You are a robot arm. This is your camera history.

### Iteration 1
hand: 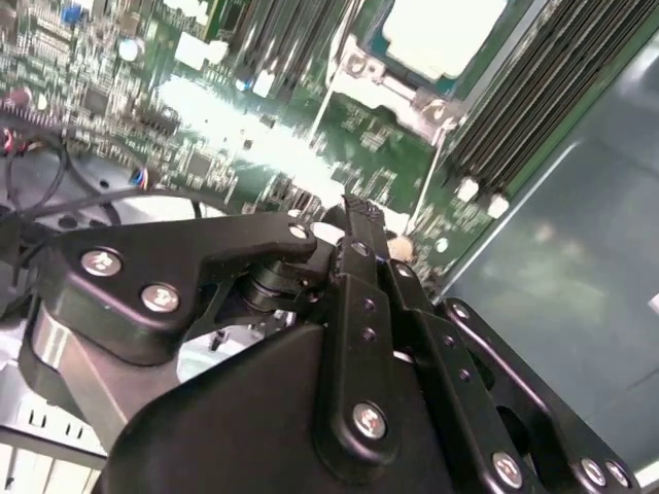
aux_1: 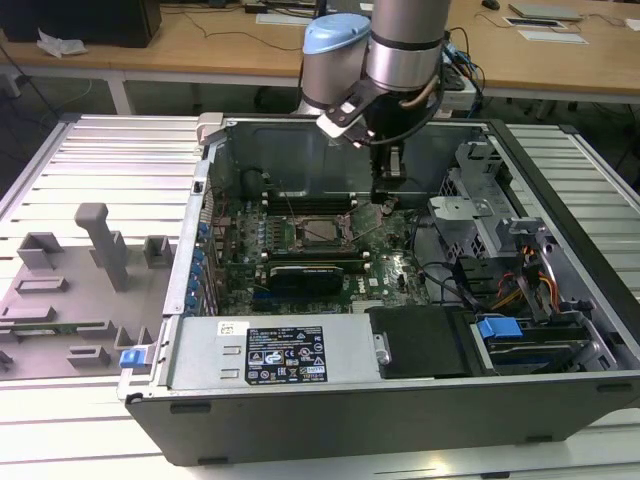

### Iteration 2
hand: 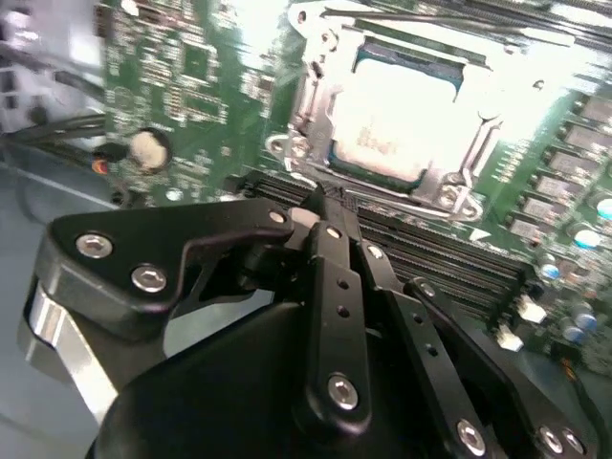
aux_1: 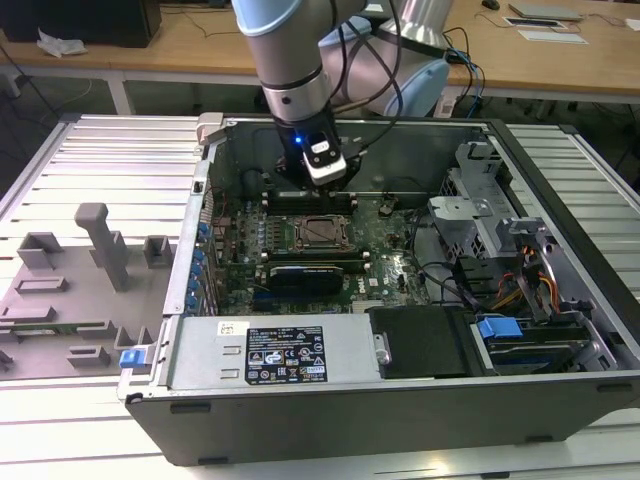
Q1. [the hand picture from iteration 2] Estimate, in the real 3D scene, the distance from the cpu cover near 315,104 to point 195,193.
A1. 87 millimeters.

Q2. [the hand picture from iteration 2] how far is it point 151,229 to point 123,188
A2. 146 millimeters.

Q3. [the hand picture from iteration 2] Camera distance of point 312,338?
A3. 71 millimeters.

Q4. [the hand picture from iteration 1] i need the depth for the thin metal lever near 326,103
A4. 204 millimeters.

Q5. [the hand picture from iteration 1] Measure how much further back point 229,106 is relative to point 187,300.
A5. 135 millimeters.

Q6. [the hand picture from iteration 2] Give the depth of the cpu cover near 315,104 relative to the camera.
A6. 161 millimeters.

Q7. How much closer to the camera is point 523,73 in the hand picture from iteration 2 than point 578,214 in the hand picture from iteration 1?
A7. 48 millimeters.

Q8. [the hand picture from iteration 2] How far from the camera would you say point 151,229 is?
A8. 81 millimeters.

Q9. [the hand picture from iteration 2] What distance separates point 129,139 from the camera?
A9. 203 millimeters.

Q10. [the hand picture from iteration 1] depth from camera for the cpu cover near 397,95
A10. 198 millimeters.

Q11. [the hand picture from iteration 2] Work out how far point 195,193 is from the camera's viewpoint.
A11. 208 millimeters.

